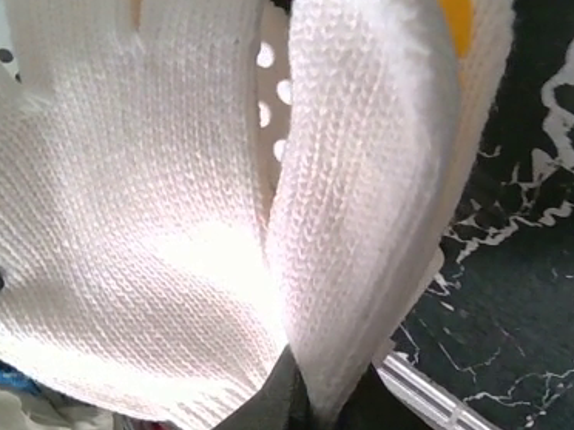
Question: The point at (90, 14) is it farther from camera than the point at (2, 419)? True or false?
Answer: false

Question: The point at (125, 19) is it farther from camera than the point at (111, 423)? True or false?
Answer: false

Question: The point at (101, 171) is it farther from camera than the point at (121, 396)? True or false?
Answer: false

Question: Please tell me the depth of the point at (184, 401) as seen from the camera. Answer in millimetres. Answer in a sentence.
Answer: Seen from the camera, the point at (184, 401) lies at a depth of 163 millimeters.

